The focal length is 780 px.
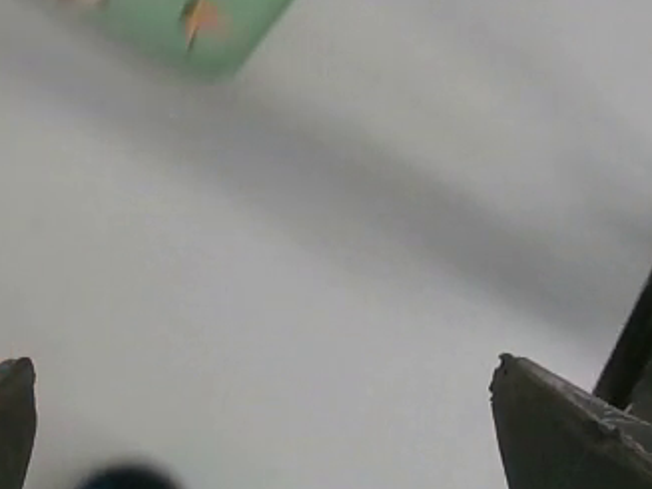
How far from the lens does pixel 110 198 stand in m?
0.591

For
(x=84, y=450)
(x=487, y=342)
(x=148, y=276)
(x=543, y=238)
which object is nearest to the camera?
(x=84, y=450)

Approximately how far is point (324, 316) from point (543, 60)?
31.4 cm

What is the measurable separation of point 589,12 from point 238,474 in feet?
1.706

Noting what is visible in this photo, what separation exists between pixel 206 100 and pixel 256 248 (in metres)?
0.131

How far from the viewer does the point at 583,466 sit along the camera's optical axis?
10.7 cm

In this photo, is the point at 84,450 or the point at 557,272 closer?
the point at 84,450

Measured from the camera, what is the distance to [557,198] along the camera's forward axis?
66.9 cm

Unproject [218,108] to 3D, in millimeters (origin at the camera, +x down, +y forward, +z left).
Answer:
(-109, 633, 88)

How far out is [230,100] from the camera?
2.091 feet

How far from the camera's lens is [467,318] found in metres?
0.618

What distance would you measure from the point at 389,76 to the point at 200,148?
0.176 meters

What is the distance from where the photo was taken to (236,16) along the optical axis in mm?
660

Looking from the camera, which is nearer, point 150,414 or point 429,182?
point 150,414

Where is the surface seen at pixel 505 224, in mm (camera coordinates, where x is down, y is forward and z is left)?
(-16, 651, -146)

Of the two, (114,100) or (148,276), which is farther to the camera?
(114,100)

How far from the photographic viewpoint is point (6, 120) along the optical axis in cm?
59.5

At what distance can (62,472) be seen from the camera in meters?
0.520

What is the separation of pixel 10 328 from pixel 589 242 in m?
0.463

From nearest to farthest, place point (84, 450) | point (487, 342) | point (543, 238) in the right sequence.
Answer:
point (84, 450) < point (487, 342) < point (543, 238)

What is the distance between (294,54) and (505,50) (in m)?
0.190

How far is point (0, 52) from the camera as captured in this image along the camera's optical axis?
0.612 metres

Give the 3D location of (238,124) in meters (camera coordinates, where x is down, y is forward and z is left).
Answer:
(-0.096, 0.632, 0.072)
